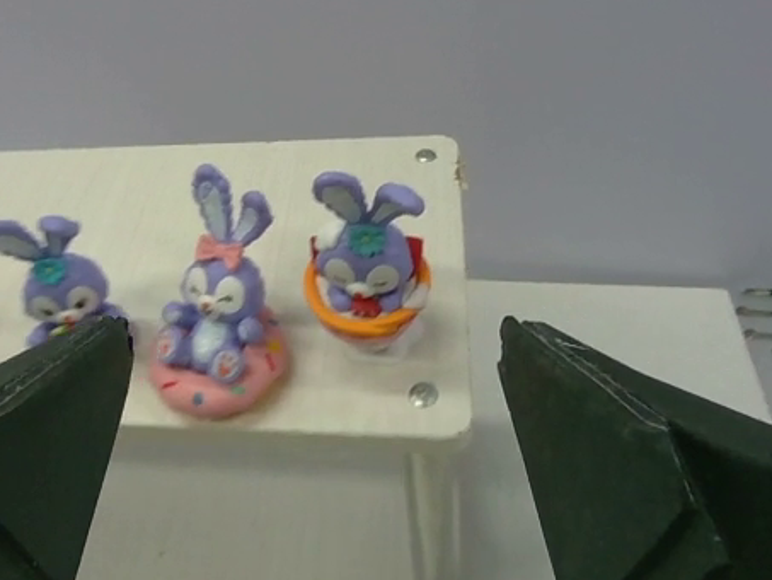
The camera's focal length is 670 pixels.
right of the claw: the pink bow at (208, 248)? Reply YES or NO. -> NO.
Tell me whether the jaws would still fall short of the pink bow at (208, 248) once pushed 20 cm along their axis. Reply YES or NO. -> NO.
